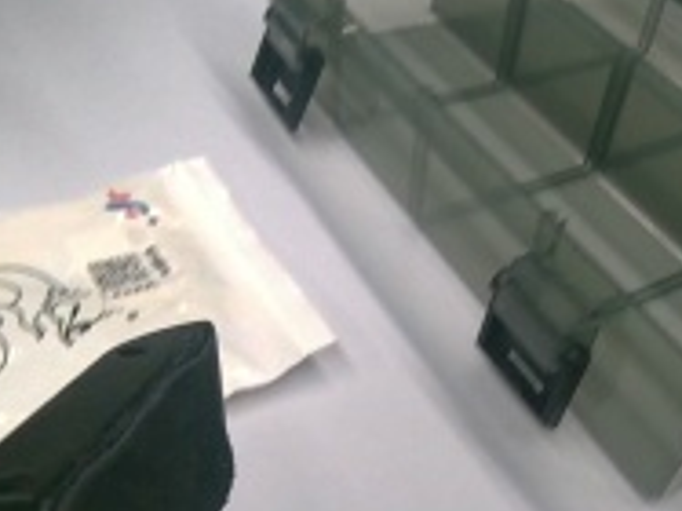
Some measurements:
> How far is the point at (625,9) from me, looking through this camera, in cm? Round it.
Approximately 29 cm
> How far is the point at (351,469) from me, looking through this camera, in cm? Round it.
Approximately 16 cm
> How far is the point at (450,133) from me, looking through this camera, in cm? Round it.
Approximately 18 cm
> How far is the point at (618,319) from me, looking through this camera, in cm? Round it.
Approximately 14 cm
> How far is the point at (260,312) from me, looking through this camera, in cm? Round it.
Approximately 19 cm
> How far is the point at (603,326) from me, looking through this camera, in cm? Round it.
Approximately 14 cm
